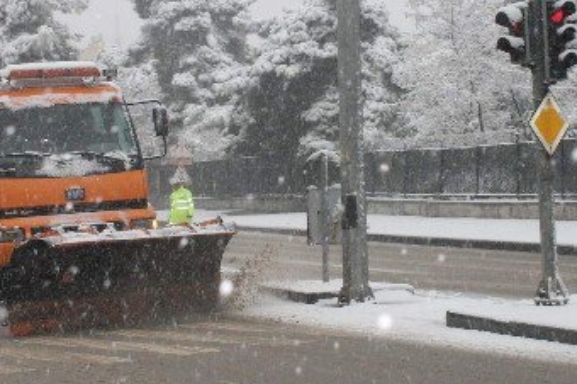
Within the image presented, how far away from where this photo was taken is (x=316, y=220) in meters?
18.2

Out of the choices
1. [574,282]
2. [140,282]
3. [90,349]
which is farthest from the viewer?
[574,282]

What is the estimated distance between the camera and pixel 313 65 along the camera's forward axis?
53.2 metres

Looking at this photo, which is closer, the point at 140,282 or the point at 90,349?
the point at 90,349

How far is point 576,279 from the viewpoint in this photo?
20.6 metres

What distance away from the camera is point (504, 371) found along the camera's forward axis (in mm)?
11073

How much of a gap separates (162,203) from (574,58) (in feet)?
180

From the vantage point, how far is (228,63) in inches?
3000

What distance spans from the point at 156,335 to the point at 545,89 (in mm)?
4822

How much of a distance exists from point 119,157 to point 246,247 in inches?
648

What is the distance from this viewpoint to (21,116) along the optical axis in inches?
649

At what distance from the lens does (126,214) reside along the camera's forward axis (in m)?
16.4

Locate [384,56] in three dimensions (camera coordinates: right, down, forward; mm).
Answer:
(3748, -5272, 54633)

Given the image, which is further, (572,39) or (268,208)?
(268,208)

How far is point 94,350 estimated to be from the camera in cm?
1298

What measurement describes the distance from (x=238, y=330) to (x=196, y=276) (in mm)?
1748

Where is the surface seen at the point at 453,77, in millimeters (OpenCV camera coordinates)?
(6195, -4288, 52362)

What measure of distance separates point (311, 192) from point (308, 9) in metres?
36.3

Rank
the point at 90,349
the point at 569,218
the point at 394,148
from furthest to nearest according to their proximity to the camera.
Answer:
1. the point at 394,148
2. the point at 569,218
3. the point at 90,349

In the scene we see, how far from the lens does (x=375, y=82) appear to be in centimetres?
5480

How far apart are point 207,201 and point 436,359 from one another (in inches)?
1992

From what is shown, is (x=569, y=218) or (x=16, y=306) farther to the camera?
(x=569, y=218)

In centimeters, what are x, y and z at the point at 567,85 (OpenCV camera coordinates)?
(921, -350, 4614)
